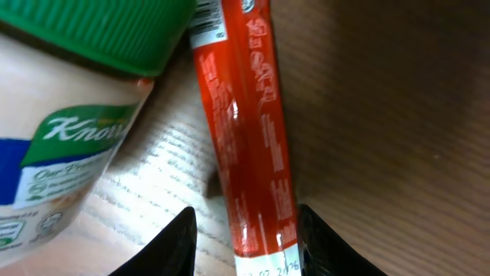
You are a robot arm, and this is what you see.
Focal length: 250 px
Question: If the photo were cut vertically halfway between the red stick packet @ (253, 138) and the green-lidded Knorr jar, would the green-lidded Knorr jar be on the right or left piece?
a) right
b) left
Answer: b)

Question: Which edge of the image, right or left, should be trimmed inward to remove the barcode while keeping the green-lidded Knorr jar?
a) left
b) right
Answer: b)

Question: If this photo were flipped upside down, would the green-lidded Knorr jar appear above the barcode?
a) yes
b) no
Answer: a)

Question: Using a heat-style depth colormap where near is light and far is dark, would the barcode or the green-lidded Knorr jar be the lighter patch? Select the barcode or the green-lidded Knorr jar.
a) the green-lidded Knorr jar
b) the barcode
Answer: a)

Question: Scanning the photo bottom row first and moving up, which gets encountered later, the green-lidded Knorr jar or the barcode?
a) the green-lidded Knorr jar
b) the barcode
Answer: b)

